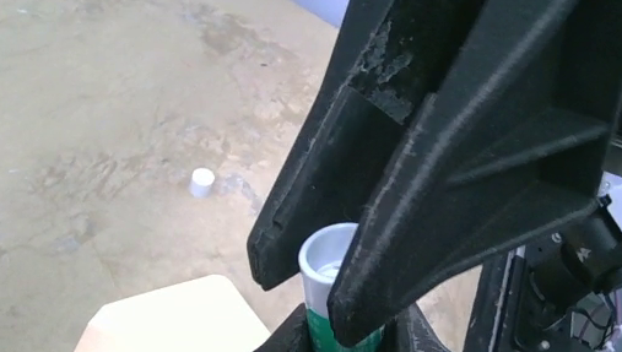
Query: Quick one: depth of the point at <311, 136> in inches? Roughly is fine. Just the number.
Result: 5
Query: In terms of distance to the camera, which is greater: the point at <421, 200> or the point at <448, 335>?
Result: point at <448, 335>
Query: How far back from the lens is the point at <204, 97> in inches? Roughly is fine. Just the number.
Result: 24
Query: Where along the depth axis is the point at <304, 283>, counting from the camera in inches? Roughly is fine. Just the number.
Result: 4
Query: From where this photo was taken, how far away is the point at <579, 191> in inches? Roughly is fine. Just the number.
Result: 5
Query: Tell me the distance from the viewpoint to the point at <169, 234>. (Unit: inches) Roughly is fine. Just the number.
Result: 19
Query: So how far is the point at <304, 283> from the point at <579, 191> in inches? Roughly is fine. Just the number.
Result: 3
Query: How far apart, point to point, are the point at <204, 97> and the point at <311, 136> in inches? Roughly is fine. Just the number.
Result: 20
